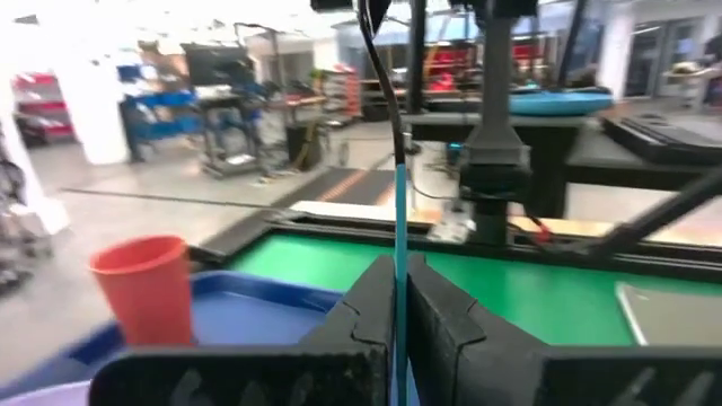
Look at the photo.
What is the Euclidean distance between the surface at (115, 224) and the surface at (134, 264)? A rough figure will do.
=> 329cm
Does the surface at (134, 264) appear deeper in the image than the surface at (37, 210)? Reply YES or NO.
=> NO
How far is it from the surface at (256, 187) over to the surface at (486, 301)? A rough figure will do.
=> 356cm
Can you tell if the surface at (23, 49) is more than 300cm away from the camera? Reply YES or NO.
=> YES
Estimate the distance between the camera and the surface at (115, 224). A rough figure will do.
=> 307cm
